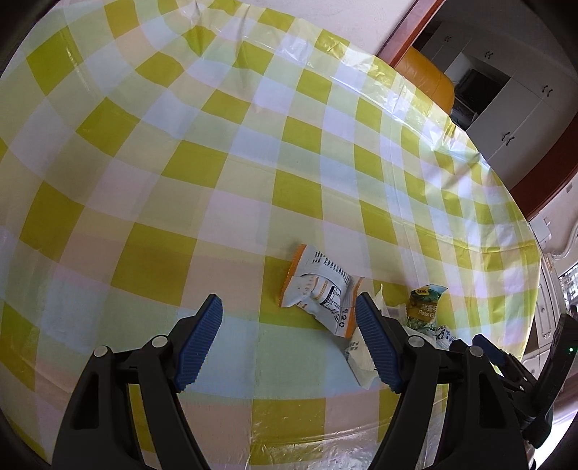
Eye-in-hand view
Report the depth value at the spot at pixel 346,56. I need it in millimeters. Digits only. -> 293
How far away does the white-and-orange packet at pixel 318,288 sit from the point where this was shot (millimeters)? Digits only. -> 153
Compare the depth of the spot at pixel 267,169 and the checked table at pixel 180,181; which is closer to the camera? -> checked table at pixel 180,181
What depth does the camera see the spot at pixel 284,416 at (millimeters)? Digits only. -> 120
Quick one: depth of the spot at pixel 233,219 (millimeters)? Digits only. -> 187
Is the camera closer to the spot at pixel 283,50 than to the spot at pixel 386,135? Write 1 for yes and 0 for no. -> 1
